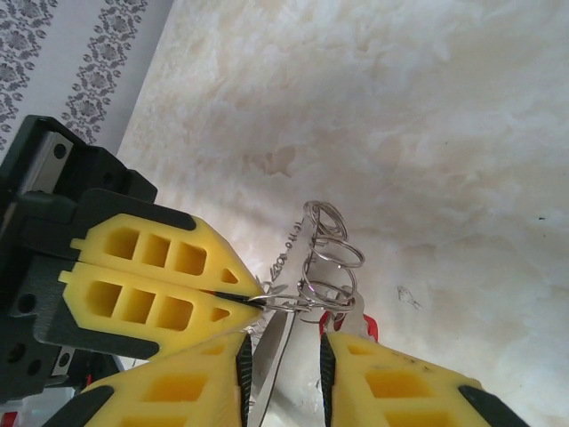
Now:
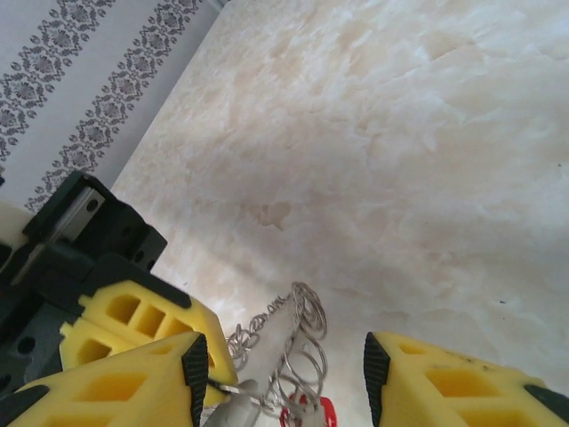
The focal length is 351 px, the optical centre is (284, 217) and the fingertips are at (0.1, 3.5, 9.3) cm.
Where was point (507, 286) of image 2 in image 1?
[546, 200]
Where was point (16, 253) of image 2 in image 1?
out of view
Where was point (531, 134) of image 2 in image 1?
[563, 19]
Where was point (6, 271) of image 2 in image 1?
out of view
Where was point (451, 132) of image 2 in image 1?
[465, 34]
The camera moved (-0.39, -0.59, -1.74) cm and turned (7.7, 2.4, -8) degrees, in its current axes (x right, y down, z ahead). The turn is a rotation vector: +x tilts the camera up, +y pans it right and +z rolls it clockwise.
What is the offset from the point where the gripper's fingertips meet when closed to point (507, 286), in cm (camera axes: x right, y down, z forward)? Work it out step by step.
Same point in image 1: (546, 200)
Lens distortion: small
With the camera's turn undone = (546, 200) rotated by (-7.7, -2.4, 8) degrees = (523, 282)
Disparity in x = 523 - 507 = 16 px
Pixels from centre = 523 - 284 = 239 px
Depth = (focal length * move right - pixels from centre * move ahead) / disparity = (351 * (-0.39) - 239 * (-1.74)) / 16 = (-136.89 - (-415.86)) / 16 = 278.97 / 16 = 17.4 cm
Right of the camera ≈ 11.2 cm
Down from the camera ≈ 3.5 cm
Offset = (right, down, depth) - fingertips = (11.2, 3.5, 17.4) - (0.1, 3.5, 9.3) = (11.1, 0.0, 8.1) cm
Between the fingers? no
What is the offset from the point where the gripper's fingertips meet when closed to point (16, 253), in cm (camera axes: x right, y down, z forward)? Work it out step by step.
Same point in image 1: out of view, so can't triangulate
Depth ≈ 14.2 cm
Right of the camera ≈ -11.0 cm
Down from the camera ≈ 1.5 cm
Offset = (right, down, depth) - fingertips = (-11.0, 1.5, 14.2) - (0.1, 3.5, 9.3) = (-11.1, -2.0, 4.9) cm
Between the fingers? no
